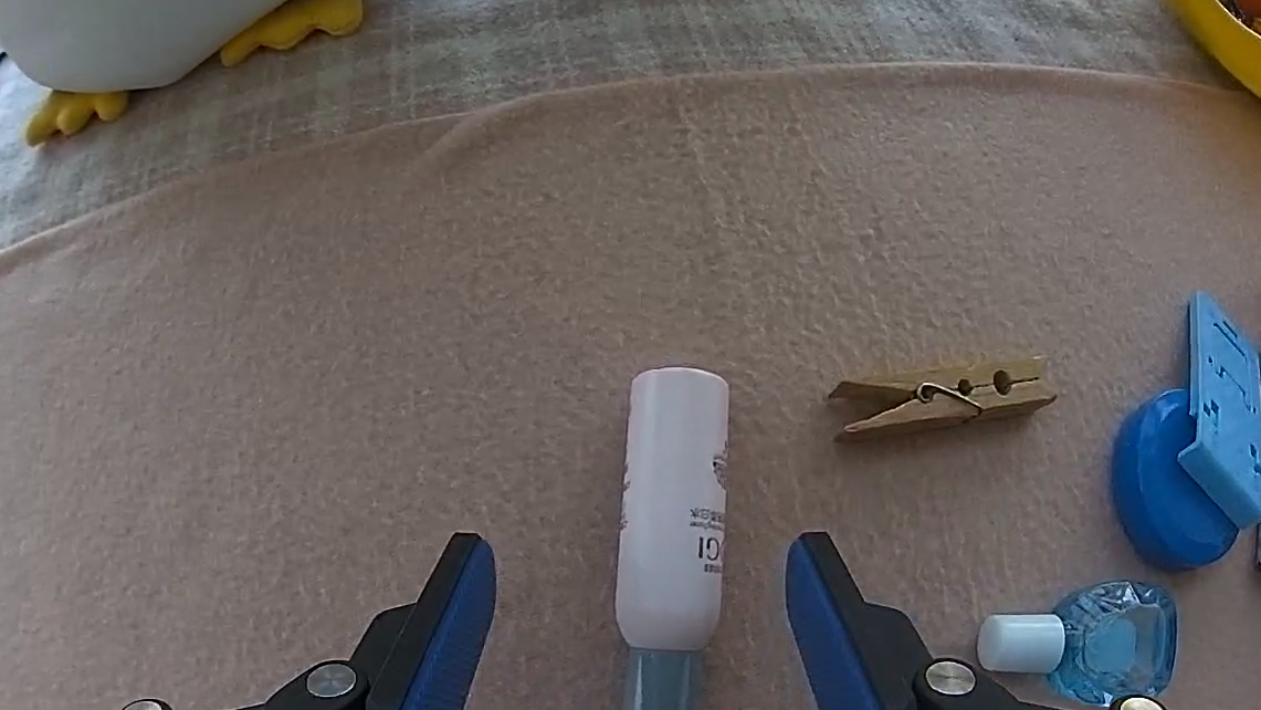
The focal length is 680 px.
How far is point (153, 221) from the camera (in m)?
0.163
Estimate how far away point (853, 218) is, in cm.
17.1
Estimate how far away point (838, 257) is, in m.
0.166
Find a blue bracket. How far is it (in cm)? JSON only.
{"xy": [1225, 439], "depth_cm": 13.0}
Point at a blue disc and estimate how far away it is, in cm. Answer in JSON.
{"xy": [1153, 511], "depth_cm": 13.1}
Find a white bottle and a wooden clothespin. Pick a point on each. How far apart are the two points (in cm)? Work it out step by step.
White bottle: at (672, 511), depth ~ 12.3 cm
Wooden clothespin: at (945, 397), depth ~ 14.1 cm
Difference across the image ~ 6.5 cm
Depth difference = 14.1 - 12.3 = 1.8 cm
Straight-line distance = sqrt(difference across the image**2 + depth difference**2) = sqrt(6.5**2 + 1.8**2) = 6.7 cm
